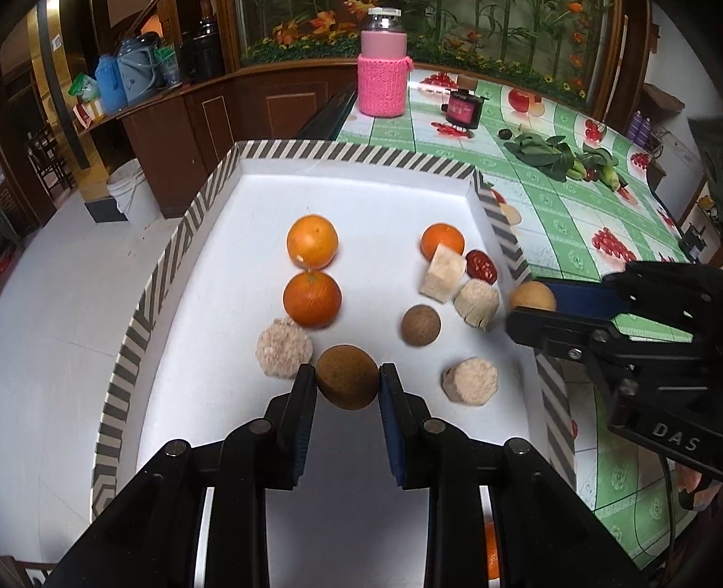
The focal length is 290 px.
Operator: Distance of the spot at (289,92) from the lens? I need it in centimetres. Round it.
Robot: 100 cm
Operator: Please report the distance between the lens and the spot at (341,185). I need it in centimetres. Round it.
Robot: 24 cm
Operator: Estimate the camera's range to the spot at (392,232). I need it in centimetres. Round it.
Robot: 21 cm
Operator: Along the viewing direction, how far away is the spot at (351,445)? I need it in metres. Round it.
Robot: 0.13 m
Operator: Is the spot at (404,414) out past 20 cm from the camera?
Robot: no
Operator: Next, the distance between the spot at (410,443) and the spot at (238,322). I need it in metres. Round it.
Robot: 0.12 m
